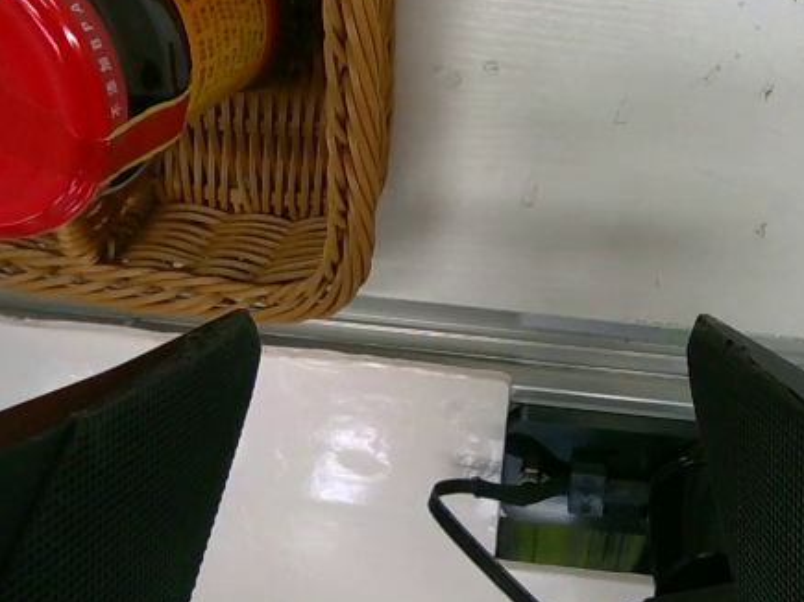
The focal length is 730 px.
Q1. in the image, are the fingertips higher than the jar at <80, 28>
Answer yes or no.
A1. no

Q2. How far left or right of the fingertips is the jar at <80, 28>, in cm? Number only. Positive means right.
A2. -6.9

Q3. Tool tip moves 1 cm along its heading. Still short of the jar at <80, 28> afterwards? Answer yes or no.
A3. yes

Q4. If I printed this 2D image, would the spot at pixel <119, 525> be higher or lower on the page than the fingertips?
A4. lower

